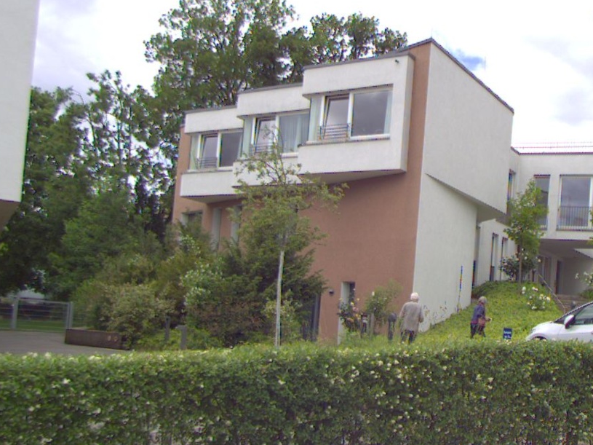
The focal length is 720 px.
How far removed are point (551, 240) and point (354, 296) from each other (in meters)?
17.2

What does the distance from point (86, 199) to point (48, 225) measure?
9018mm

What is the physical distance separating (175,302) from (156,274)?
150 cm

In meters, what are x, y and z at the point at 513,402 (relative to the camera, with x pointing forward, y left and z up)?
(5.06, -1.60, -1.27)

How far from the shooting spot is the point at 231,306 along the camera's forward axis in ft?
62.7

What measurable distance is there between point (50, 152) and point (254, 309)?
111ft

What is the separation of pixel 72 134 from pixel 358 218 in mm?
27141

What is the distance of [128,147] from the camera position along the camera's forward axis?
4793 centimetres

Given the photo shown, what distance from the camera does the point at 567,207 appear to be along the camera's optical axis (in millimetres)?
35644

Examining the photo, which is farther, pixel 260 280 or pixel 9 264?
pixel 9 264

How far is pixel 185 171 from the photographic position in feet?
105

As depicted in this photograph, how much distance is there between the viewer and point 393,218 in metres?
22.7

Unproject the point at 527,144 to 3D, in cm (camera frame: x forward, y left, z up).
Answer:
(3518, -1155, 377)

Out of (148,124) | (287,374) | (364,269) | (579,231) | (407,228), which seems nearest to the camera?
(287,374)

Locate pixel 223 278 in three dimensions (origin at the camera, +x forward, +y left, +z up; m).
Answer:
(19.32, 1.90, -1.44)

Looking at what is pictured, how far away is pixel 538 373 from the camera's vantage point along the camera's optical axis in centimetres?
521

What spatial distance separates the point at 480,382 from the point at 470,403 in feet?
0.61

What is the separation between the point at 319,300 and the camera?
82.9ft

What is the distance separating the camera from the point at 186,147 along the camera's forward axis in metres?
32.4

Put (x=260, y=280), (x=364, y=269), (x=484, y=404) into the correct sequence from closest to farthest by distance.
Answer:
(x=484, y=404) → (x=260, y=280) → (x=364, y=269)

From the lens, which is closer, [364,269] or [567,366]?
[567,366]

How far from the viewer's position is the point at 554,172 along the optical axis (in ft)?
111

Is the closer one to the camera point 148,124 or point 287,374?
point 287,374
